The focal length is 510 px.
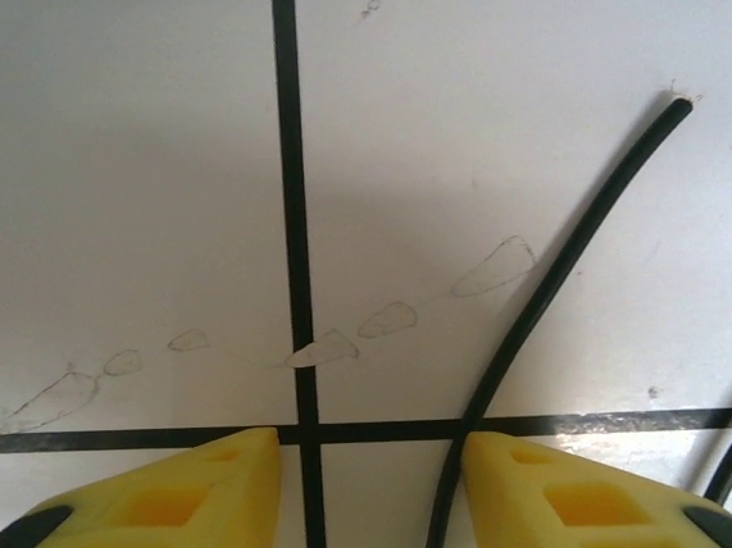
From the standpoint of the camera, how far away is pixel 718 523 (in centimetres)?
6.1

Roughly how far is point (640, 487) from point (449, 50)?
0.07 metres

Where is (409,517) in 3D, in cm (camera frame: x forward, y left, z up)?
(9.7, -0.8, -4.7)

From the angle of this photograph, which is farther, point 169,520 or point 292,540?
point 292,540

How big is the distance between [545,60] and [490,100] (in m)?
0.01

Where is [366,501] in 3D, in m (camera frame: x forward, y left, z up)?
(0.096, 0.000, -0.043)

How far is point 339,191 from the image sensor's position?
87mm

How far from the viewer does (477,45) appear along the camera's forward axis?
83 mm

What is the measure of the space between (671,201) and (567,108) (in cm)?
2.4

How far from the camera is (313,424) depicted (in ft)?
0.31

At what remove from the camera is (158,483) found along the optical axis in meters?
0.07

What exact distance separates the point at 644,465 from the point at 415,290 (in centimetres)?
5.5

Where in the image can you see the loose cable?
(549,292)

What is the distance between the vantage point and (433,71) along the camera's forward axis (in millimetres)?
84

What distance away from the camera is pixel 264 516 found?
0.267 feet

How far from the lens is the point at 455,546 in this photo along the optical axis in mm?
97

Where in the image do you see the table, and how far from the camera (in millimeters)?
[113,151], 87 millimeters
